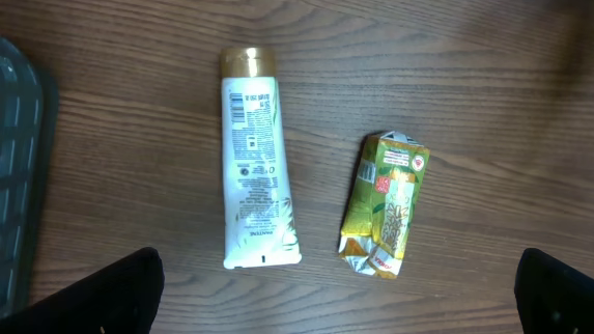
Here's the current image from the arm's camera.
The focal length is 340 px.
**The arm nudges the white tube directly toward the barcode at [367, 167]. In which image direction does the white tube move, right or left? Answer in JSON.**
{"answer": "right"}

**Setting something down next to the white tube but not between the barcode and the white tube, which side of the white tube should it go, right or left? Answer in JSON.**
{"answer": "left"}

